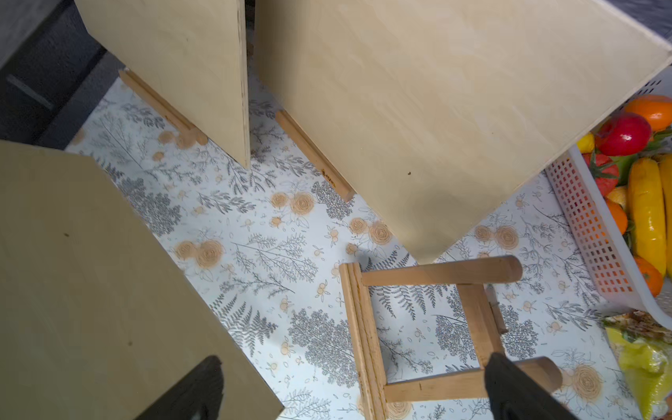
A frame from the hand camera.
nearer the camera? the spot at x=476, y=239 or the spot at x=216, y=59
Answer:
spot at x=216, y=59
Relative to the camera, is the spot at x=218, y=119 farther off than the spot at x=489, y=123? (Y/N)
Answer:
Y
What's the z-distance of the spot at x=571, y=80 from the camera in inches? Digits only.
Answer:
7.8
